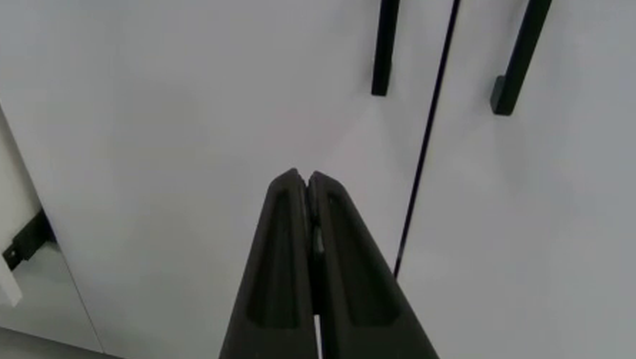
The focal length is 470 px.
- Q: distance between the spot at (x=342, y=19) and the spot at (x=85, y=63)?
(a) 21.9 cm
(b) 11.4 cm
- a
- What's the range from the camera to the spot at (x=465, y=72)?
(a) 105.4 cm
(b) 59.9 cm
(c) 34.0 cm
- c
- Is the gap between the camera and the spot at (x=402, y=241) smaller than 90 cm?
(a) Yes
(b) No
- a
